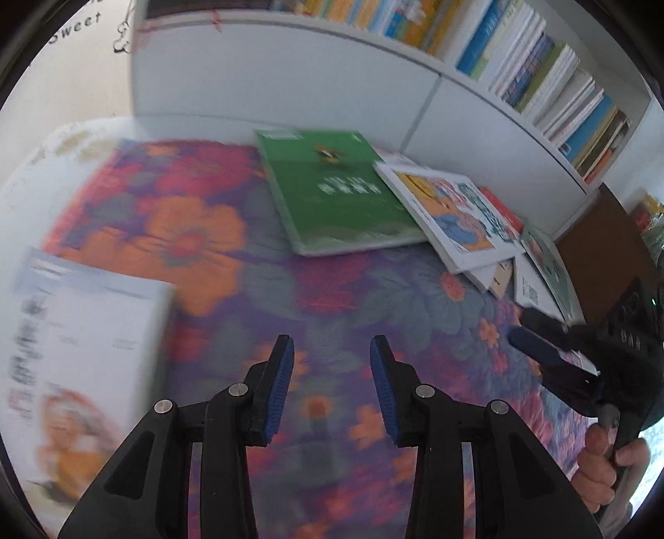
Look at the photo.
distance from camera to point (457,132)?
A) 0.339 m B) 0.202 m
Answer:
A) 0.339 m
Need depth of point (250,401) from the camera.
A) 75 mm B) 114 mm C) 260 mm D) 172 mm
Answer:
A) 75 mm
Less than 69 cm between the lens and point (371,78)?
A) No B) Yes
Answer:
B) Yes
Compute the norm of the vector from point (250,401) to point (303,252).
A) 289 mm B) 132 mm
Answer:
B) 132 mm
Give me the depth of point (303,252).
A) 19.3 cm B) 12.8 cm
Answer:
A) 19.3 cm
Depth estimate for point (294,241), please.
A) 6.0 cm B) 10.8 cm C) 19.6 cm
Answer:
C) 19.6 cm
